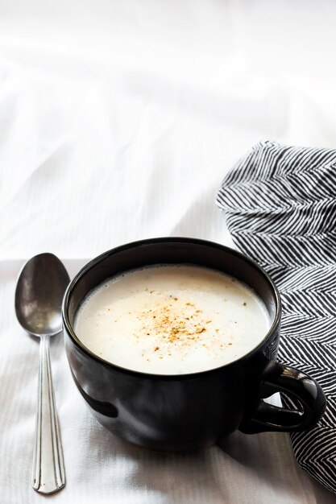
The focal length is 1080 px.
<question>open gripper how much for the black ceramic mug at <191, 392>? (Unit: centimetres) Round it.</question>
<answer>10 cm</answer>
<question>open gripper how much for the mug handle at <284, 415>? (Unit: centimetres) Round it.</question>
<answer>4 cm</answer>
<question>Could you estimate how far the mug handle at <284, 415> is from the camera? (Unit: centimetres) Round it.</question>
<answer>55 cm</answer>
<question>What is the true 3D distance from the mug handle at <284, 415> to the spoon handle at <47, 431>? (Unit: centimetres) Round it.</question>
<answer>13 cm</answer>
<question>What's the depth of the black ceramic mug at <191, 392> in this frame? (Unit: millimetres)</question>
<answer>509 mm</answer>
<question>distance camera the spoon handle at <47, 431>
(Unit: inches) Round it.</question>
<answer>23 in</answer>
